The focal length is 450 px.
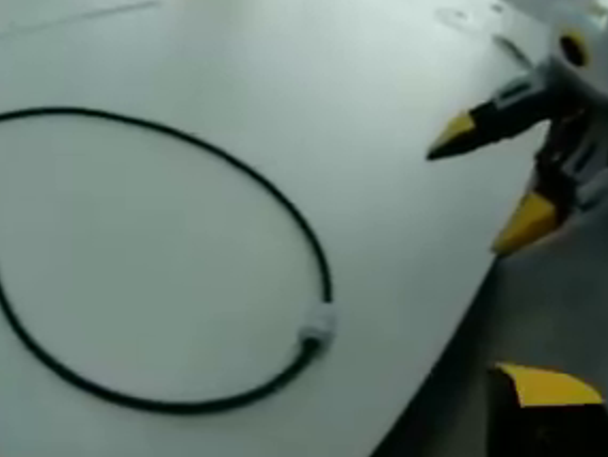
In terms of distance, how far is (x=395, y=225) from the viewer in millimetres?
405

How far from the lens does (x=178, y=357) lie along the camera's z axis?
25.7 cm

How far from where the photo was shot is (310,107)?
19.61 inches

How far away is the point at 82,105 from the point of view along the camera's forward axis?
0.380 m

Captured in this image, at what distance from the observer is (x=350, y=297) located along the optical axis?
0.332 m

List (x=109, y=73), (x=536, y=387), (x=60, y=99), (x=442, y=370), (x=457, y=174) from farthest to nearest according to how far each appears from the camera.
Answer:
(x=457, y=174) > (x=109, y=73) > (x=60, y=99) > (x=442, y=370) > (x=536, y=387)

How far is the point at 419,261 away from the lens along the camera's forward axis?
382mm

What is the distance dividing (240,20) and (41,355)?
1.826 feet

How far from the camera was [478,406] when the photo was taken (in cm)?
29.7

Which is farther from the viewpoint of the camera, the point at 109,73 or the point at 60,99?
the point at 109,73

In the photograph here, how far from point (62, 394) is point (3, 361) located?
41 millimetres

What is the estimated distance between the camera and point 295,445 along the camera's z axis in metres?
0.245

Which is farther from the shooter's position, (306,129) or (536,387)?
(306,129)

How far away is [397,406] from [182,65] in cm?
41.8

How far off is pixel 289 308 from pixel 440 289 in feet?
0.452

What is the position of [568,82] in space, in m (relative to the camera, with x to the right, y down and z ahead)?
(0.197, -0.097, 0.276)

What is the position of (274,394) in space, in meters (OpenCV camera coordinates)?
(-0.015, 0.101, 0.263)

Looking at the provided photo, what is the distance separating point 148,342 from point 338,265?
0.157 m

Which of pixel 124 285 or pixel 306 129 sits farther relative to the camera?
pixel 306 129

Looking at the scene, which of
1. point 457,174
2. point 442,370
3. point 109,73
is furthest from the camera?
point 457,174

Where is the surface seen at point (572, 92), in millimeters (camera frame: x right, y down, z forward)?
(201, -90, 279)

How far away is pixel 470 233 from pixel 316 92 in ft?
0.805

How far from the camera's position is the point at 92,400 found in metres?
0.220
